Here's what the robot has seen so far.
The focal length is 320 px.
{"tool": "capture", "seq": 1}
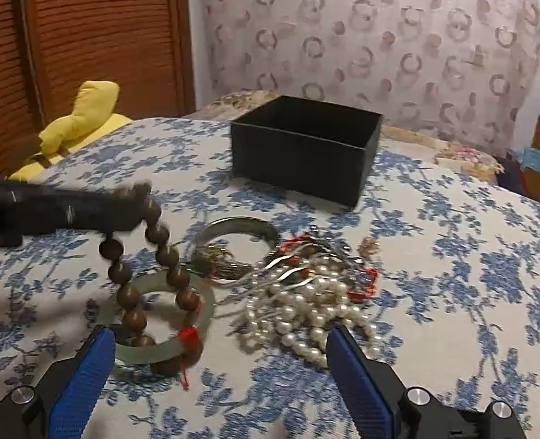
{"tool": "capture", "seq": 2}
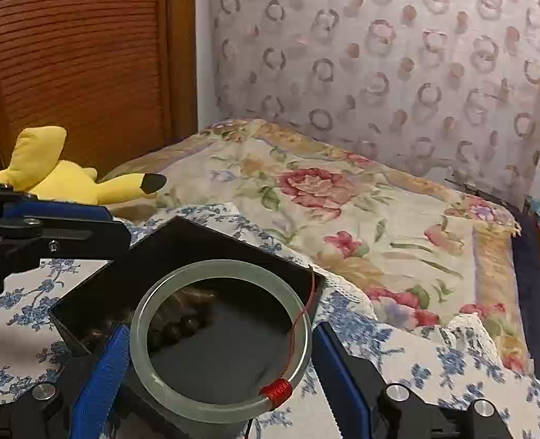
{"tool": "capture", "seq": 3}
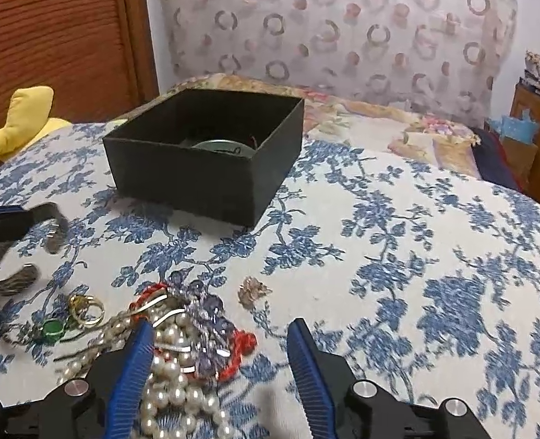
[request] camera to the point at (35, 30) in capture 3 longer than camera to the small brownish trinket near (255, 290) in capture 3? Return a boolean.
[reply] True
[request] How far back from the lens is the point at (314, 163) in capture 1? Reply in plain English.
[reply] It's 27.6 cm away.
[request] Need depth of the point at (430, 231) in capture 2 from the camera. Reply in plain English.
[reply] That's 90.1 cm.
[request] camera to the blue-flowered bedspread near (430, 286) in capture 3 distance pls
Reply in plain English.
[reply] 18.8 cm, roughly.
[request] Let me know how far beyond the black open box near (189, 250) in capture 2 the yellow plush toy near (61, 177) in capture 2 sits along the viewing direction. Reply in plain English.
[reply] Roughly 31.9 cm farther from the camera.
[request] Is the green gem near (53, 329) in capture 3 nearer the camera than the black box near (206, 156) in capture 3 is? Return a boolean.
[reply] True
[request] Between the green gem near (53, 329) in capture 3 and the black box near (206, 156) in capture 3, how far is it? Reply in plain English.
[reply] That's roughly 14.3 cm.
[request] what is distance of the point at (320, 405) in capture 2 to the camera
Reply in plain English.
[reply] It's 18.3 cm away.
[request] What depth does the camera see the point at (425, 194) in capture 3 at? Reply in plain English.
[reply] Looks like 26.8 cm.
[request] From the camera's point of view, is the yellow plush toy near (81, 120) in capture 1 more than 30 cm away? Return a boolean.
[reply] True
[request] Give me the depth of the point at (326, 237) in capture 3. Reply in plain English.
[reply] Estimated at 22.2 cm.
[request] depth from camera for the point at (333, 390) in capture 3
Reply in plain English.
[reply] That's 8.2 cm.
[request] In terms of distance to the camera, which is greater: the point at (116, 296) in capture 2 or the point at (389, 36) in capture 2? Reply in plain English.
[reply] My answer is the point at (389, 36) in capture 2.
